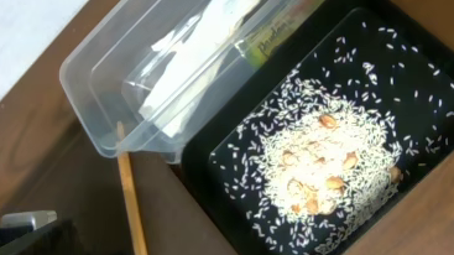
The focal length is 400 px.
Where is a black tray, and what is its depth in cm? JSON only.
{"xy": [358, 17], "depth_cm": 42.6}
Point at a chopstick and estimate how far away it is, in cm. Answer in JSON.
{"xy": [144, 251], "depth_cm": 46.2}
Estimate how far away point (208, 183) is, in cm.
44.9
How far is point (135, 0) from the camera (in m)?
0.444
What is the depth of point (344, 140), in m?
0.404
